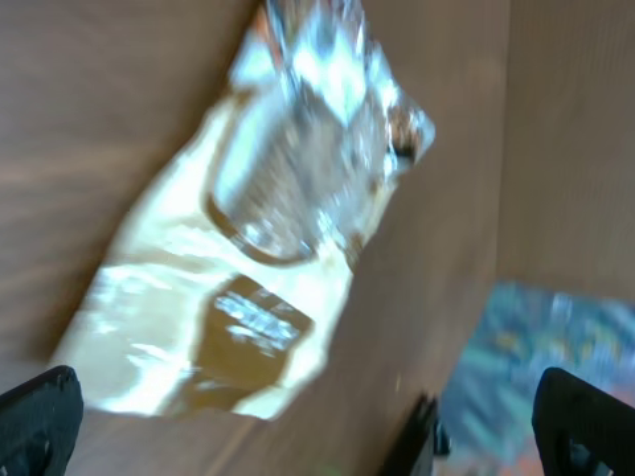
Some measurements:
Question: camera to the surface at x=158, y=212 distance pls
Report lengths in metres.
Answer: 0.153 m.

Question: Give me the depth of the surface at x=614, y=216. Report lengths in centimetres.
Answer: 71.1 cm.

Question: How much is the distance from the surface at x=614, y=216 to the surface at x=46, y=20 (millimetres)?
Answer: 813 mm.

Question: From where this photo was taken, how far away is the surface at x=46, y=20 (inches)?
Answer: 5.0 in.

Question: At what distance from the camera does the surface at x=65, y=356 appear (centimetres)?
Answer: 13.3 cm.

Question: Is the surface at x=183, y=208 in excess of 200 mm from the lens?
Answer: No.

